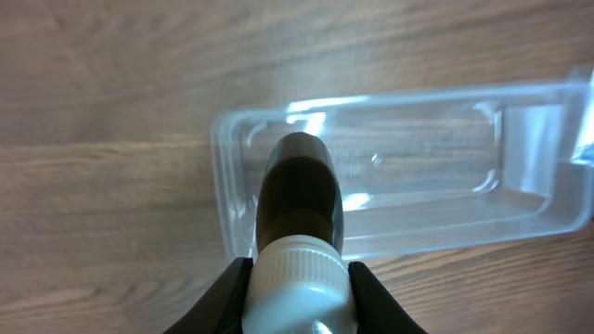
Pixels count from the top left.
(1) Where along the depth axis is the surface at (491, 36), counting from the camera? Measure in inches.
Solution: About 13.1 inches from the camera.
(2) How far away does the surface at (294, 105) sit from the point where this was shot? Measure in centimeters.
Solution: It's 32.4 centimeters away.
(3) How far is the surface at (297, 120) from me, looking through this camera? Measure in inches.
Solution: I'd say 12.8 inches.
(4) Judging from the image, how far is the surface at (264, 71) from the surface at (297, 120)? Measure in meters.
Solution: ~0.061 meters
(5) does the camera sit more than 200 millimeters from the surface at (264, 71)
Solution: yep
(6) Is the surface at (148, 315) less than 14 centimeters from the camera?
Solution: nope
